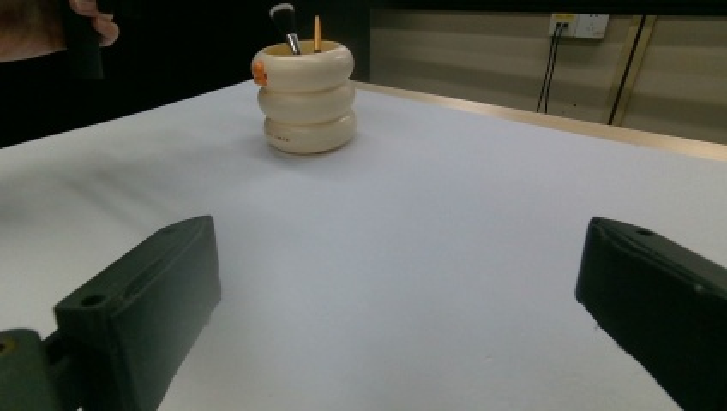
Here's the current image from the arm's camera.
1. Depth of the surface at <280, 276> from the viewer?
The surface at <280, 276> sits about 241 millimetres away.
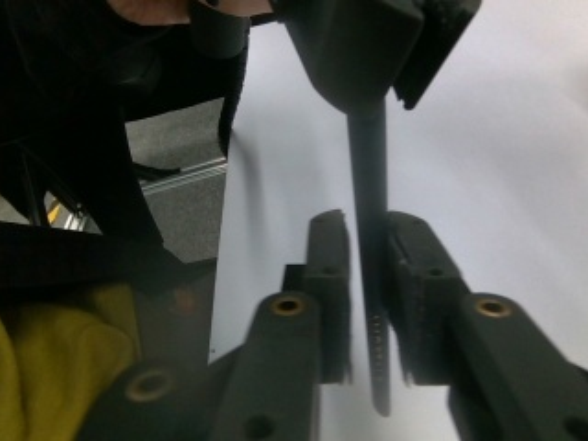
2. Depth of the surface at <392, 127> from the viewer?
The surface at <392, 127> sits about 289 millimetres away.
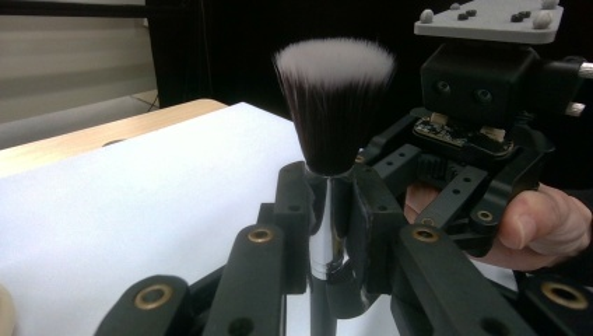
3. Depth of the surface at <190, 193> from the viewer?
The surface at <190, 193> sits about 349 millimetres away.
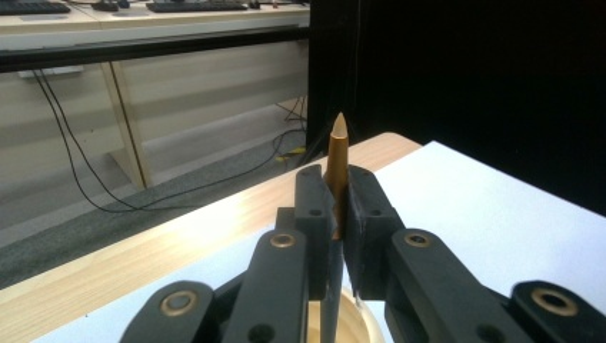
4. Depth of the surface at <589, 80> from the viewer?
The surface at <589, 80> sits about 782 millimetres away.
